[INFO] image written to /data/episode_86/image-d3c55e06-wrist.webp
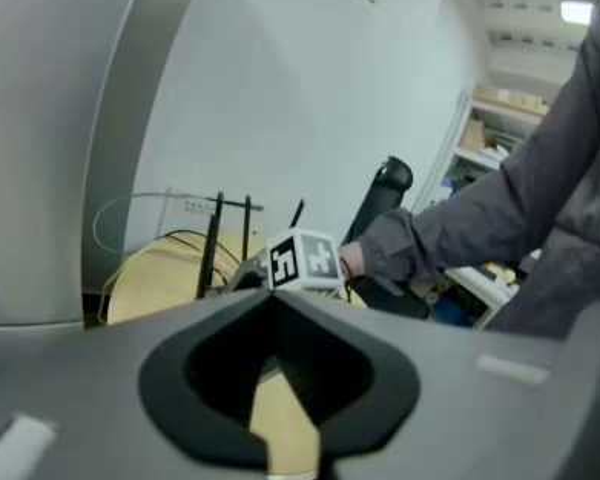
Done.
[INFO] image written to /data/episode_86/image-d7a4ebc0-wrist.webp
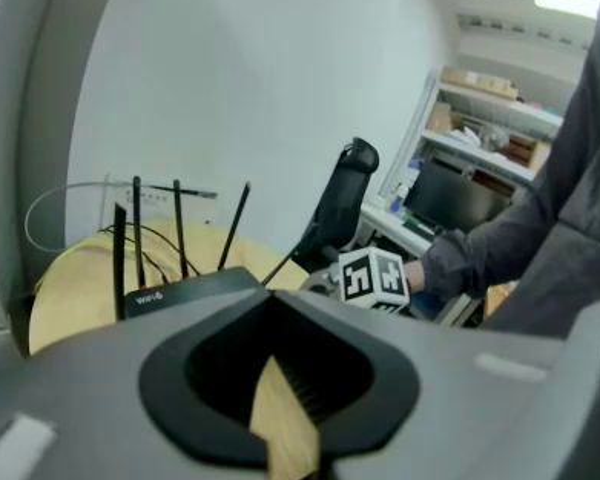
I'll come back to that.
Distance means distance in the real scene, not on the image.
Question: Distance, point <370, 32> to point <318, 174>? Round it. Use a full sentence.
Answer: A string stretched from point <370, 32> to point <318, 174> would measure 0.59 metres.

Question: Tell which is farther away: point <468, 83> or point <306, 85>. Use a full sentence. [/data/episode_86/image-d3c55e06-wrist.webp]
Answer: Checking point <468, 83> against point <306, 85>, the farther from the camera turns out to be point <468, 83>.

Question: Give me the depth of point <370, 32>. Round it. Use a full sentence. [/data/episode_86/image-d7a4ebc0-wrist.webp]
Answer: The estimated depth of point <370, 32> from the camera is 0.64 metres.

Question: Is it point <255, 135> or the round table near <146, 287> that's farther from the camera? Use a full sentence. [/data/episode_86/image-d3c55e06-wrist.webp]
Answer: Of point <255, 135> and the round table near <146, 287>, the more remote from the camera is point <255, 135>.

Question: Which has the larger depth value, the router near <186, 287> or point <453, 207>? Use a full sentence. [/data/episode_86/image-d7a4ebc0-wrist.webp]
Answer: Of the router near <186, 287> and point <453, 207>, the one sitting further away is point <453, 207>.

